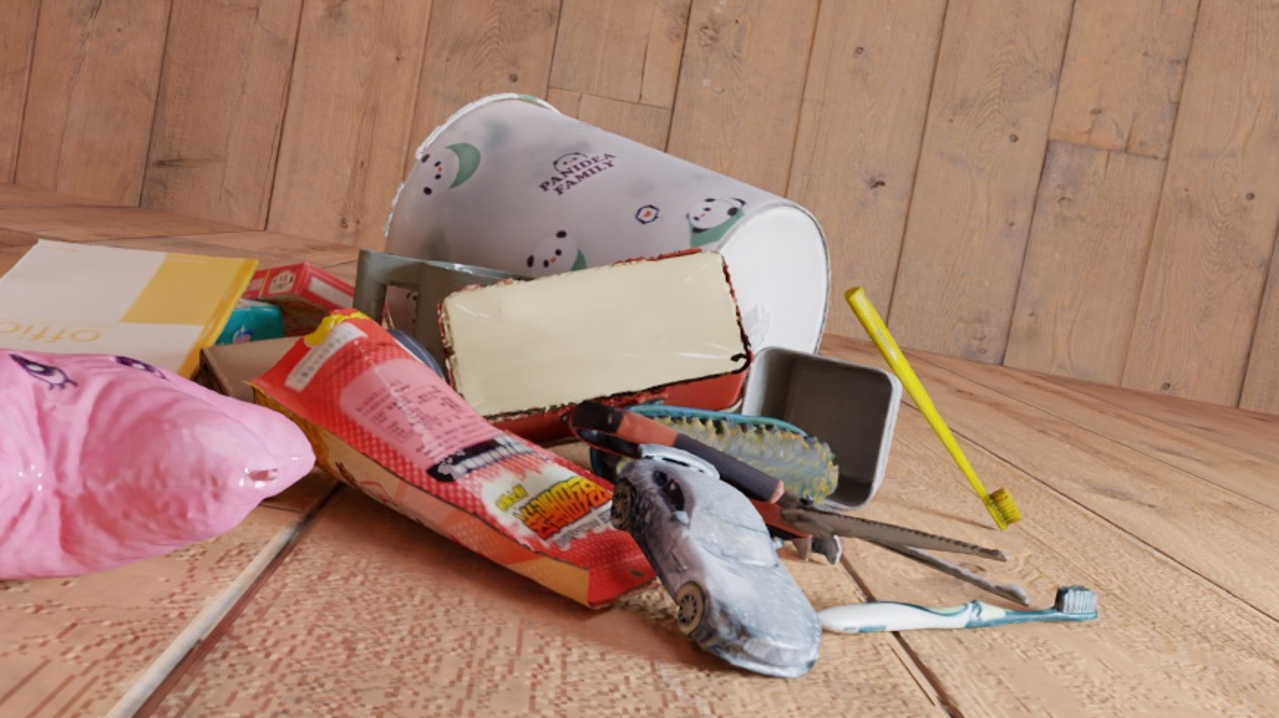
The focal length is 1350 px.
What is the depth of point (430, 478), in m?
0.568
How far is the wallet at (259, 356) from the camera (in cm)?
72.5
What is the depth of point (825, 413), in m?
0.837
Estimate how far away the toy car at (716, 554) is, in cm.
52.0
